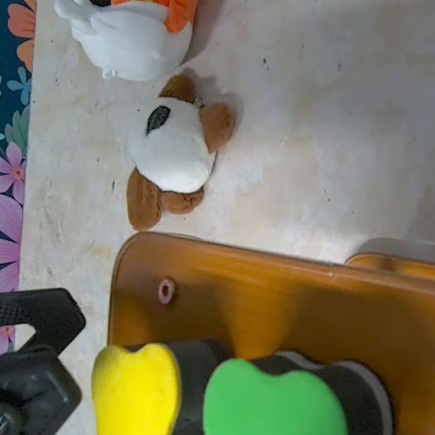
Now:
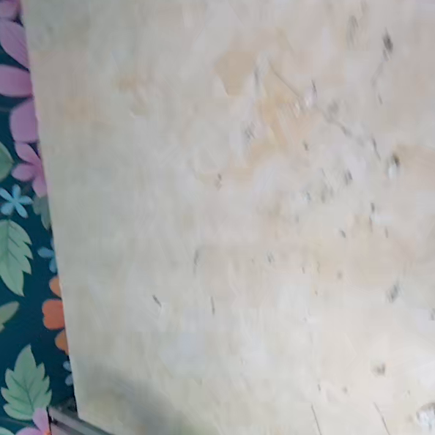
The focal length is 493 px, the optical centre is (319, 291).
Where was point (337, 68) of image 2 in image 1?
out of view
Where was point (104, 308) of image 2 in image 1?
out of view
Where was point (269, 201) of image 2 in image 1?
out of view
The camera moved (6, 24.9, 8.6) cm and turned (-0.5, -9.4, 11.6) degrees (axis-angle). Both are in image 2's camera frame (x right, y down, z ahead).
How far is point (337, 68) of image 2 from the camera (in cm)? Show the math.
Same point in image 1: out of view, so can't triangulate
Estimated depth ≈ 22.0 cm
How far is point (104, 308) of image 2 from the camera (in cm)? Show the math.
Same point in image 1: out of view, so can't triangulate
Estimated depth ≈ 43.7 cm
